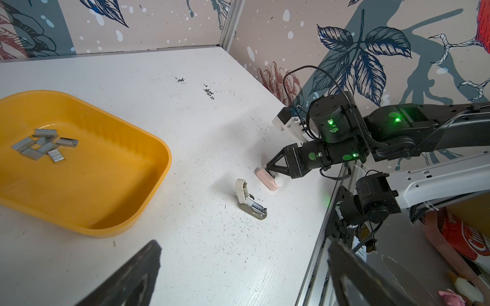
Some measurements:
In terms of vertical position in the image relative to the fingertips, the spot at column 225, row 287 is further down.
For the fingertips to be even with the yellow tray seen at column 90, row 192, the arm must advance 161 mm.
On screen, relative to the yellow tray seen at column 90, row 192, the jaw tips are lower.
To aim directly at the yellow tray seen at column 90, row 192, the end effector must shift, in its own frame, down.
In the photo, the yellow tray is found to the left of the gripper.
